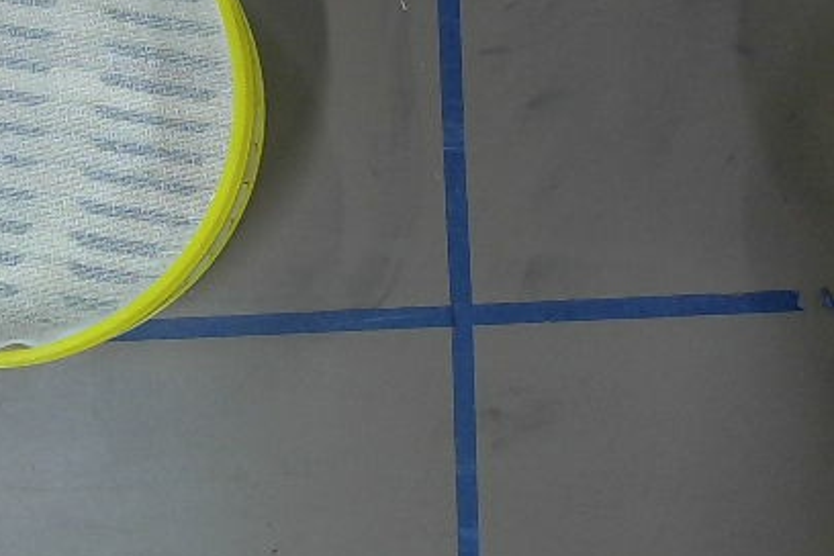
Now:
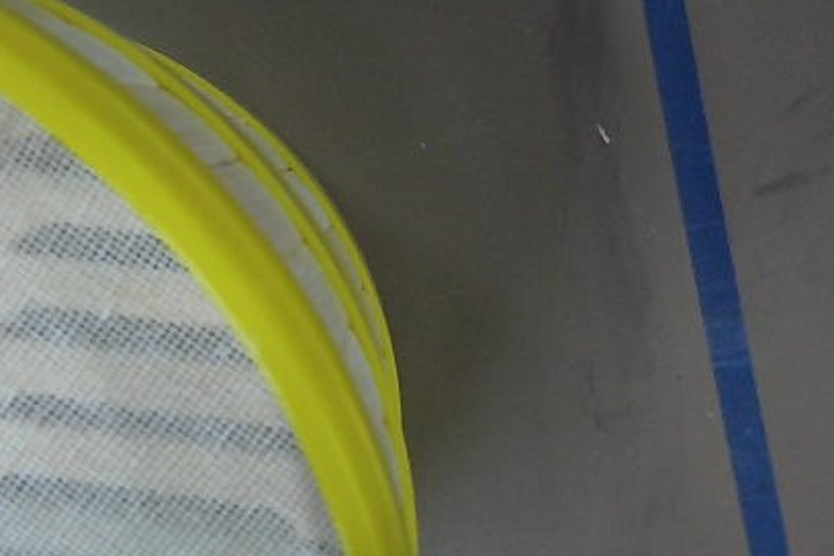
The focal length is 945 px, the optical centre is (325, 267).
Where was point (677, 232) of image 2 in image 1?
[435, 67]
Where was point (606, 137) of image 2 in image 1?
[404, 7]
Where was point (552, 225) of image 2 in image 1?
[367, 52]
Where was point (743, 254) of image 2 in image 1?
[468, 86]
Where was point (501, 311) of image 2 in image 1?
[331, 97]
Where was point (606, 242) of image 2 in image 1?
[395, 66]
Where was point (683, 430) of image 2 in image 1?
[422, 183]
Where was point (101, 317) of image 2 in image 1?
out of view
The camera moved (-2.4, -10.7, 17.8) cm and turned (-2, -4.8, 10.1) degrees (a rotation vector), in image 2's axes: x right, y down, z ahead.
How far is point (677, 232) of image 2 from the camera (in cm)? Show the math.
In image 1: (435, 67)
Lens distortion: small
Without the rotation = (435, 67) rotated by (2, 4.8, -10.1) degrees = (476, 6)
Parallax in y = 6 - 232 = -226 px
Pixels from centre = 6 - 267 = -261 px
Depth = (focal length * move down - pixels from centre * move ahead) / parallax = (945 * (-10.7) - (-261) * 17.8) / (-226) = (-10111.5 - (-4645.8)) / (-226) = -5465.7 / (-226) = 24.2 cm
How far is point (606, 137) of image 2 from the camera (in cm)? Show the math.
In image 1: (404, 7)
Lens distortion: small
Without the rotation = (404, 7) rotated by (2, 4.8, -10.1) degrees = (434, -48)
Parallax in y = -48 - 137 = -185 px
Pixels from centre = -48 - 267 = -315 px
Depth = (focal length * move down - pixels from centre * move ahead) / parallax = (945 * (-10.7) - (-315) * 17.8) / (-185) = (-10111.5 - (-5607)) / (-185) = -4504.5 / (-185) = 24.3 cm
